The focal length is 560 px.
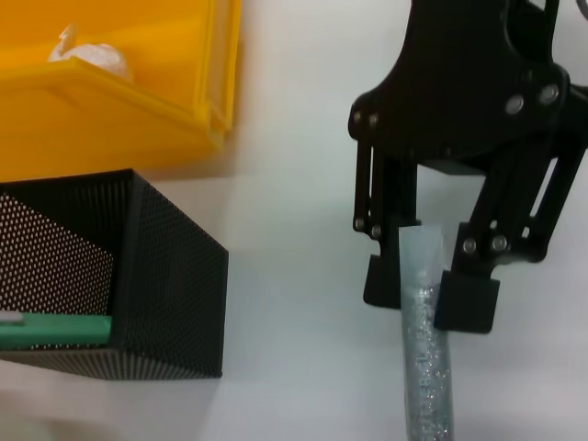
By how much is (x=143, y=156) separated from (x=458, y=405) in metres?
0.212

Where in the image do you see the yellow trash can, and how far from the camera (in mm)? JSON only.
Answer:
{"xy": [120, 102], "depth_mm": 261}

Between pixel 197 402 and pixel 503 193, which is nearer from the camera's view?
pixel 503 193

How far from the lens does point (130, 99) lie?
0.260 metres

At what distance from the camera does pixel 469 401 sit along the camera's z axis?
259 millimetres

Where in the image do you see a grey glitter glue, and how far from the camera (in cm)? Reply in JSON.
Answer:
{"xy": [424, 367], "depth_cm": 19.0}

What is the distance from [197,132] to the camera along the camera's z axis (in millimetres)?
289

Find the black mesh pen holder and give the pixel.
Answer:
[174,303]

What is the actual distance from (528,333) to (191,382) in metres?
0.169

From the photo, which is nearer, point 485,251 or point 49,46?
point 485,251

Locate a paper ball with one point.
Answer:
(93,58)

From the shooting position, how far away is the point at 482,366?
10.31 inches

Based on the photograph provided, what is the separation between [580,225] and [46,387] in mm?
296

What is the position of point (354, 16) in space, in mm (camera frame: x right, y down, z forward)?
(41, -129, 352)

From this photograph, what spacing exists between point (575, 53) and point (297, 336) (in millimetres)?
213

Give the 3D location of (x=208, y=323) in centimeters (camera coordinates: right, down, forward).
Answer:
(-3.9, 5.0, 27.7)

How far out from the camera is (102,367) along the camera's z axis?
9.81 inches

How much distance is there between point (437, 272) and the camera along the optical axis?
0.191m

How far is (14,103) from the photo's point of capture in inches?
10.42

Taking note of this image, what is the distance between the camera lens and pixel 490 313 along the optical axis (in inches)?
7.13

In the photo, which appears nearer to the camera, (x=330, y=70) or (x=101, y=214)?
(x=101, y=214)
